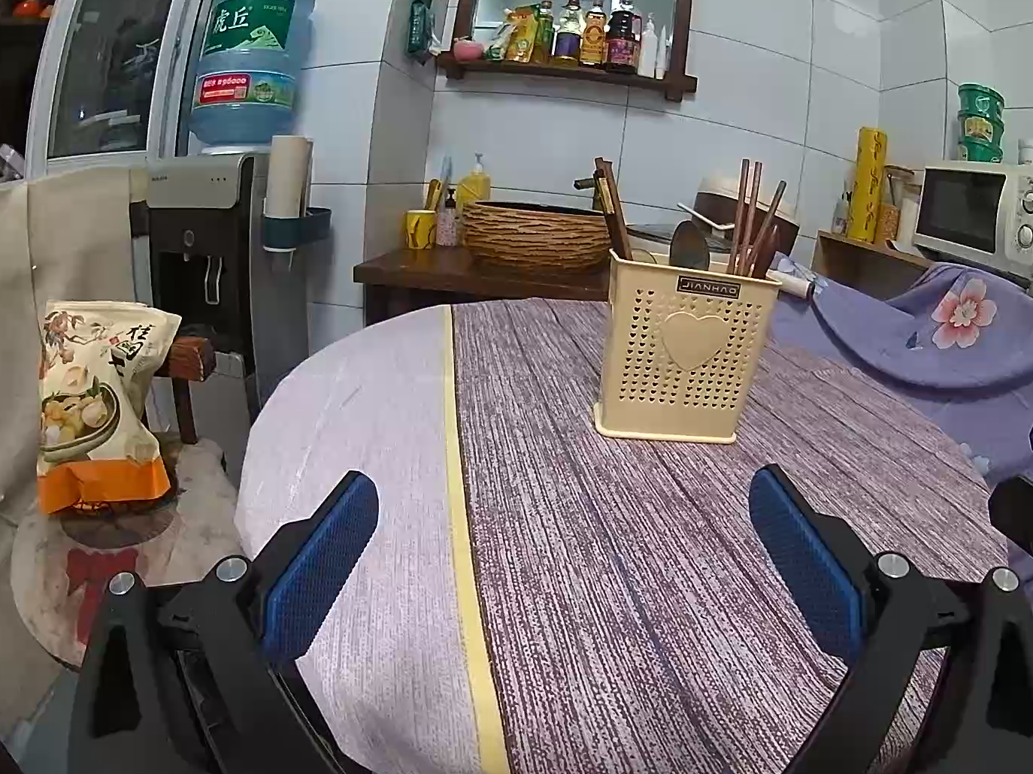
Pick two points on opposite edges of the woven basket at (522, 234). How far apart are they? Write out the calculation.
True span ≈ 13.9 cm
Edge pixels: (534, 269), (537, 205)
Apparent span = √((537 - 534)² + (269 - 205)²) = 64 px
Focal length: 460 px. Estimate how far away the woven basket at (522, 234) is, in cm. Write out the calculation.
Depth = focal length · true span / apparent span = 460 · 13.9 / 64 = 99.9 cm
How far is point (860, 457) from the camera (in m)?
0.386
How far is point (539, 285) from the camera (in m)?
0.953
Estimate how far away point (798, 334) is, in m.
0.886
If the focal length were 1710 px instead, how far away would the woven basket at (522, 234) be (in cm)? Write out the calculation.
Depth = focal length · true span / apparent span = 1710 · 13.9 / 64 = 371.4 cm
